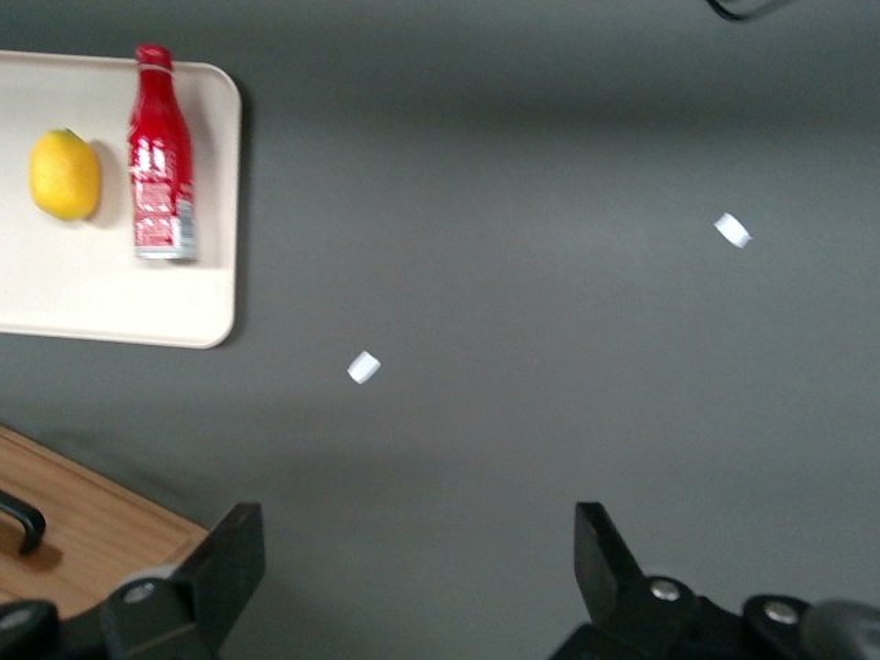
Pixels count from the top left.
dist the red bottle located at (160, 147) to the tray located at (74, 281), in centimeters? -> 16.6
